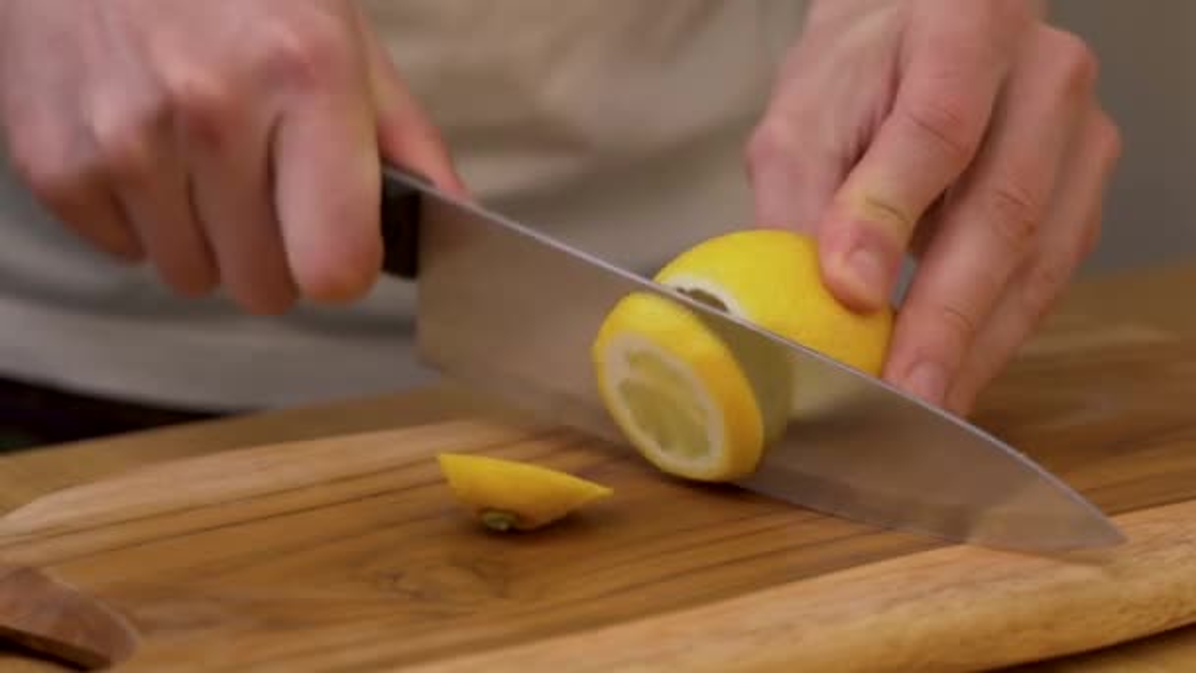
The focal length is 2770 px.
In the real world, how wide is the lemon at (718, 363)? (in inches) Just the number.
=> 2.1
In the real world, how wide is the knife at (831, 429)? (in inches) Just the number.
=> 1.8
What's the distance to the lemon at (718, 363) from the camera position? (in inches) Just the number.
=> 29.0
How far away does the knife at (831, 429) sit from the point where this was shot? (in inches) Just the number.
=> 29.4
